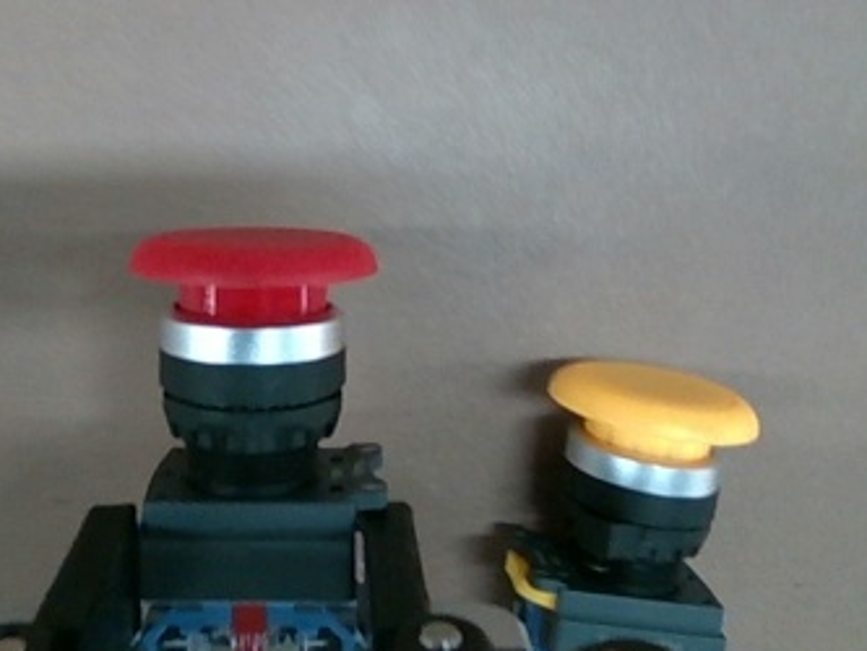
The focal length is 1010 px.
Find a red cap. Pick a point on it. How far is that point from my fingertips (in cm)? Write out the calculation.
Where the fingertips would meet: pixel (246, 558), depth ≈ 16.4 cm
Red cap: pixel (246, 277), depth ≈ 15.1 cm
Forward = object depth - fingertip depth = 15.1 - 16.4 = -1.3 cm
Right of the fingertips ≈ 0.1 cm
Down from the fingertips ≈ -4.7 cm
Straight-line distance = sqrt(forward^2 + right^2 + down^2) = sqrt((-1.3)^2 + 0.1^2 + (-4.7)^2) = 4.9 cm
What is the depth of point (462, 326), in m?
0.210
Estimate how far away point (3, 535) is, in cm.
20.7
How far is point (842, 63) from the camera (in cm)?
21.2
